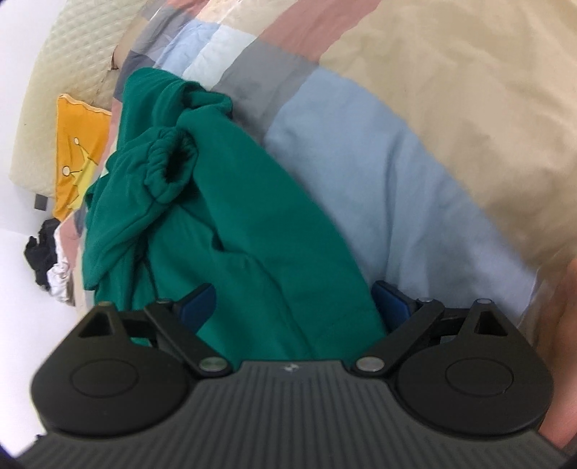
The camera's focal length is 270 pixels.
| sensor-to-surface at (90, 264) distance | 34.7cm. |
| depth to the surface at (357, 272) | 14.1cm. |
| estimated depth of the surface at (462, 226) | 10.7cm. |
